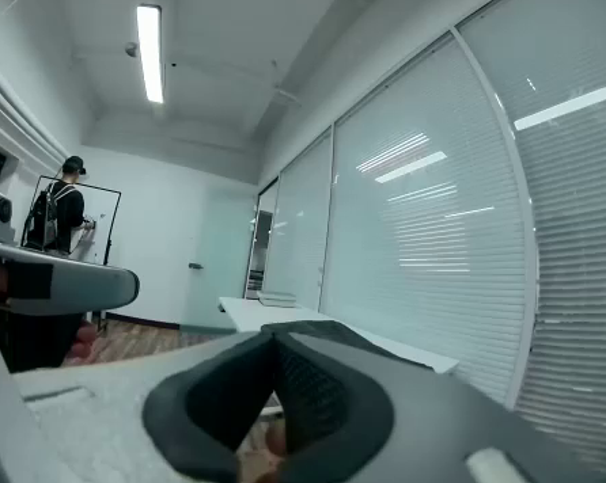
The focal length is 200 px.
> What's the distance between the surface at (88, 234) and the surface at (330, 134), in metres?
2.78
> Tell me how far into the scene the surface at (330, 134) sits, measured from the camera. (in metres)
1.64
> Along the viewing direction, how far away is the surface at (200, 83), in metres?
2.18
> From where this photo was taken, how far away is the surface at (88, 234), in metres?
1.58
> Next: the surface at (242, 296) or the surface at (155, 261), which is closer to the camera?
surface at (155, 261)
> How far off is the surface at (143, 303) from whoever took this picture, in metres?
2.34
